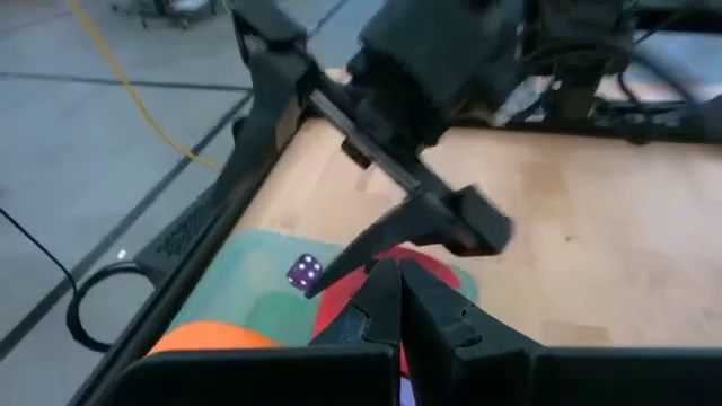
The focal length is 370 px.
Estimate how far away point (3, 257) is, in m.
1.491
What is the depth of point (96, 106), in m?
2.426
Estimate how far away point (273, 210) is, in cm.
40.0
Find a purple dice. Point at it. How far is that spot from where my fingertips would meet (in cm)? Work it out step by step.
Where the fingertips would meet: at (398, 270), depth ≈ 11.0 cm
Purple dice: at (301, 275), depth ≈ 18.4 cm
Ahead = object depth - fingertip depth = 18.4 - 11.0 = 7.4 cm
Right of the fingertips ≈ -4.2 cm
Down from the fingertips ≈ 1.6 cm
Straight-line distance = sqrt(ahead^2 + right^2 + down^2) = sqrt(7.4^2 + (-4.2)^2 + 1.6^2) = 8.7 cm
